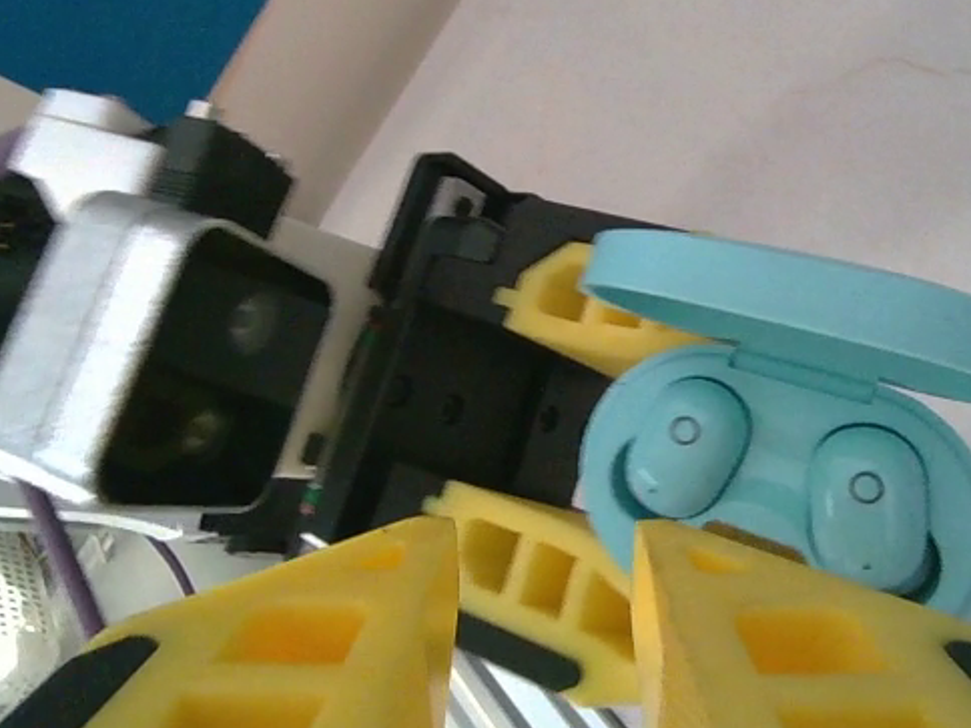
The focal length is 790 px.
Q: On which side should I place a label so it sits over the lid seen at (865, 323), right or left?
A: right
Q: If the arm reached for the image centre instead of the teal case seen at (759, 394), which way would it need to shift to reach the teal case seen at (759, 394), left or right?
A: right
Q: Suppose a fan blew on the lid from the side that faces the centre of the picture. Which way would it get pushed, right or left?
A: right
